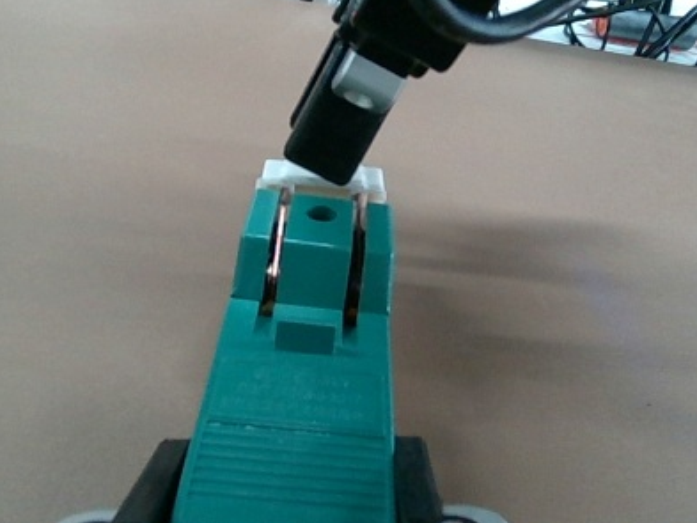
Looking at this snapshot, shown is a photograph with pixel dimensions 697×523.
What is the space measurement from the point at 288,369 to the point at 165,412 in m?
0.04

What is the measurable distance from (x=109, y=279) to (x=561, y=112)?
1.011 feet

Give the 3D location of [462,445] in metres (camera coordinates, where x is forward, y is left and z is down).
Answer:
(0.191, -0.031, 0.050)

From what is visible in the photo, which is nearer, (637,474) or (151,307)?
(637,474)

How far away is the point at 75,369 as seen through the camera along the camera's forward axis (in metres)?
0.19

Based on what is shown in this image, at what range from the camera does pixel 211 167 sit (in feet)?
0.97

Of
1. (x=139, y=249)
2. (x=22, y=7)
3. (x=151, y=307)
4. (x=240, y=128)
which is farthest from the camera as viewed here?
(x=22, y=7)

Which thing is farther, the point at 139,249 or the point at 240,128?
the point at 240,128

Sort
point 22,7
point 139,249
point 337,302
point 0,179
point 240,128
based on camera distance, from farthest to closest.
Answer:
point 22,7 → point 240,128 → point 0,179 → point 139,249 → point 337,302

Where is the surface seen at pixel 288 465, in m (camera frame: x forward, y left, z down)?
(0.138, 0.012, 0.040)

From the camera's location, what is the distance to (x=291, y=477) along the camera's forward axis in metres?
0.14

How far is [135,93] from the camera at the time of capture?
348 millimetres

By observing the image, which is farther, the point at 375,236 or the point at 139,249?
the point at 139,249

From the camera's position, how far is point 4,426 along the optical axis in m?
0.17

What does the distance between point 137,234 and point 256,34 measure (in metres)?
0.26

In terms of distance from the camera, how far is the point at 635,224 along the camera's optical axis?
317 mm

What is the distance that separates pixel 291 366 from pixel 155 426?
0.04m

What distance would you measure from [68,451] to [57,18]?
1.129 ft

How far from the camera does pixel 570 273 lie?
27.3 centimetres

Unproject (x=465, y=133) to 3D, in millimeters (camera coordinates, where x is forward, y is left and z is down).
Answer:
(374, -64, -70)

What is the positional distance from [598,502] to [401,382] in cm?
6.1

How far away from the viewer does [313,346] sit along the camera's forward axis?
0.17m

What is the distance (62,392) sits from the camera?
7.19 inches
